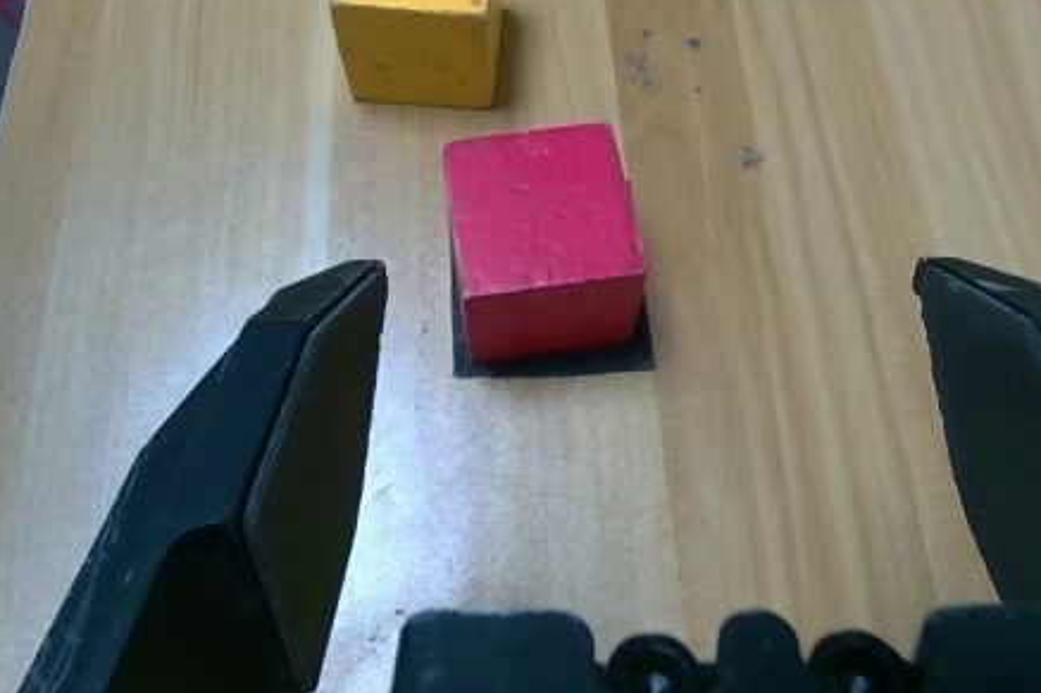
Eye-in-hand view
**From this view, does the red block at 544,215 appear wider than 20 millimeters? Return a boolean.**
true

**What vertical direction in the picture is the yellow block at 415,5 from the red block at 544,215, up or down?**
up

